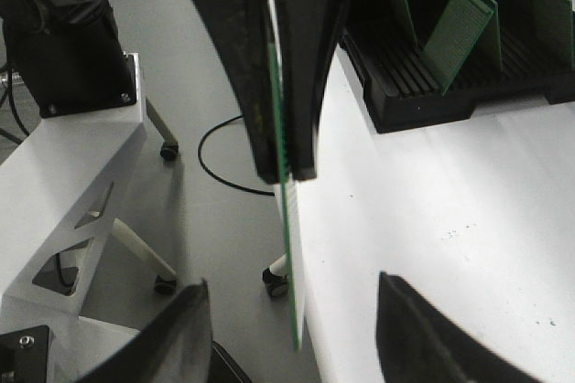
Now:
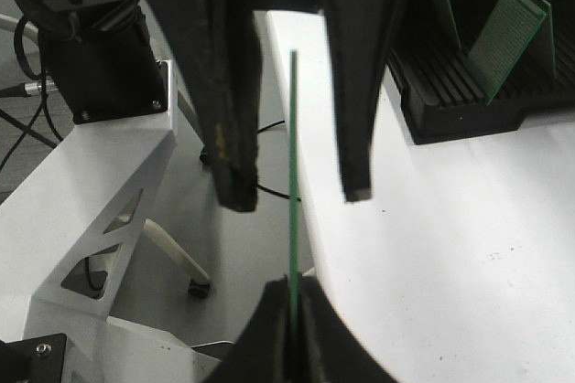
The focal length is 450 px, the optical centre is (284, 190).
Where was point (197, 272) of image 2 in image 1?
[163, 269]
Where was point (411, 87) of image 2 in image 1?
[373, 79]
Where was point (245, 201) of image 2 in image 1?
moved
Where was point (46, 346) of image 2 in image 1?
[29, 338]
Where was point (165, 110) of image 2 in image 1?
[134, 102]
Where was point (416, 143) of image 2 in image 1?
[378, 131]
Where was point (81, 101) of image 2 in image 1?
[48, 94]
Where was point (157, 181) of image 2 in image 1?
[127, 175]
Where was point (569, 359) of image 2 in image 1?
[520, 322]
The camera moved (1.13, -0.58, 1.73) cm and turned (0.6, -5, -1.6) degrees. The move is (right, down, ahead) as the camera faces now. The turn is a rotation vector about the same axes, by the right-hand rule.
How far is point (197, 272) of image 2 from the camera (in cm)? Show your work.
In image 1: (163, 269)
Lens distortion: small
Corrected for the turn = (163, 269) rotated by (-0.6, 5, 1.6) degrees = (202, 269)
Shift in x = 202 - 197 = 5 px, too small to triangulate
Estimated depth: about 108.5 cm
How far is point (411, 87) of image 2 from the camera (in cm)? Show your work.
In image 1: (373, 79)
Lens distortion: small
Corrected for the turn = (373, 79) rotated by (-0.6, 5, 1.6) degrees = (417, 85)
Shift in x = 417 - 411 = 6 px, too small to triangulate
Estimated depth: about 41.1 cm
